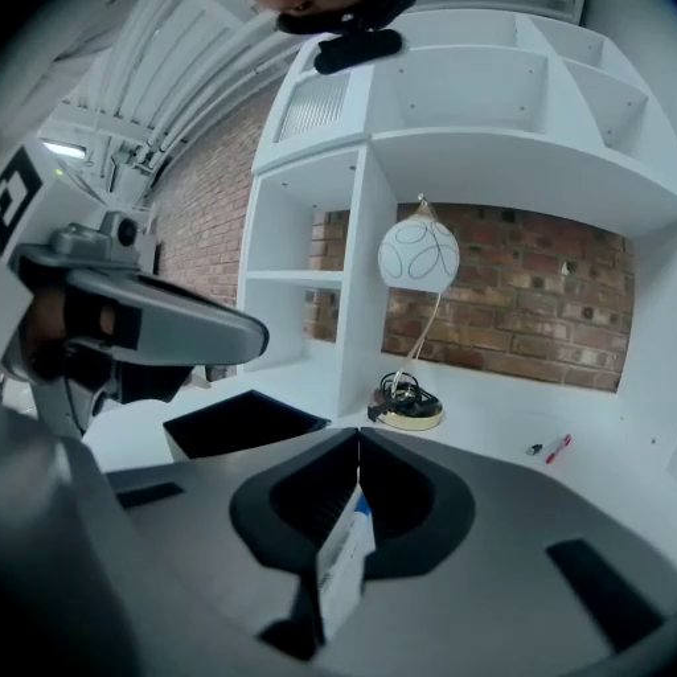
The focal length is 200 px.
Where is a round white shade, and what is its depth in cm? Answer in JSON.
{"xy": [419, 253], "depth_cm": 25.8}
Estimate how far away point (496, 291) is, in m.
0.477
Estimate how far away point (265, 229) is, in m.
0.425
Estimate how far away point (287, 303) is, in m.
0.548
